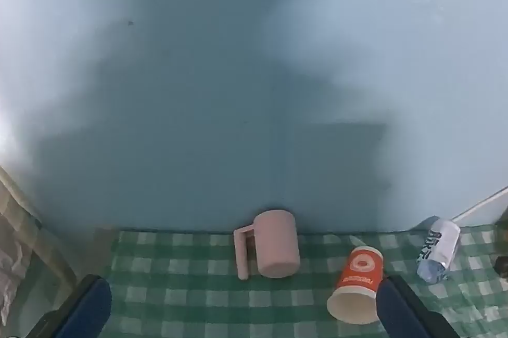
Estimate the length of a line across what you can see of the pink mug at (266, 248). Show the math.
Physical span ≈ 10.9 cm
Endpoints: (262, 213), (270, 278)
Span in the image = √((270 - 262)² + (278 - 213)²) = 65 px
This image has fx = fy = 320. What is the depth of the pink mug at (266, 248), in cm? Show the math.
Distance from the camera = focal length · physical span / span in the image = 320 · 10.9 / 65 = 53.7 cm
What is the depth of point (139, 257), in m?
0.553
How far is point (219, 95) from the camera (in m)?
0.391
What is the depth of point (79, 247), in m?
0.672
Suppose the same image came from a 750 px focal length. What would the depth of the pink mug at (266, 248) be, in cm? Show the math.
Distance from the camera = focal length · physical span / span in the image = 750 · 10.9 / 65 = 125.8 cm
